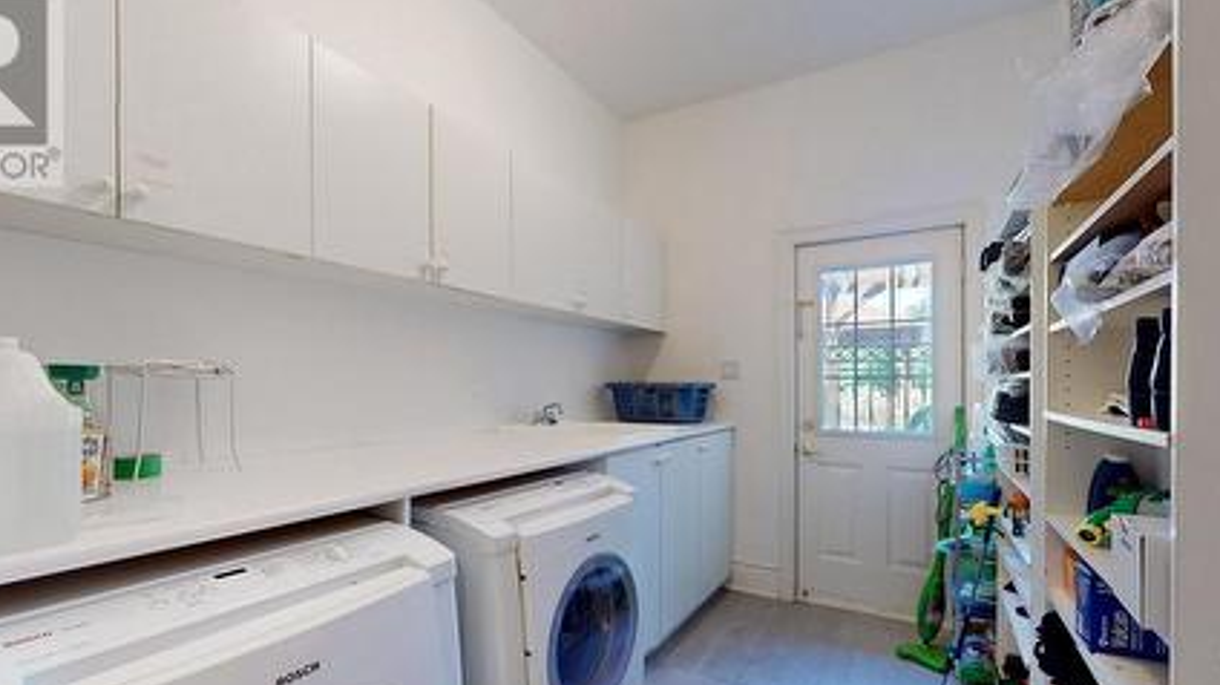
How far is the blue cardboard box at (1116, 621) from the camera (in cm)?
101.7
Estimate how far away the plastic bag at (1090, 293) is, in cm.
104.7
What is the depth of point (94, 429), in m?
1.068
